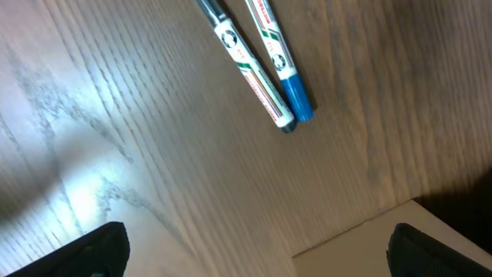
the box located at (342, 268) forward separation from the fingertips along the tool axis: 10 cm
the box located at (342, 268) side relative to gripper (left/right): right
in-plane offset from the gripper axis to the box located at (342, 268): right by 8 cm, down by 14 cm
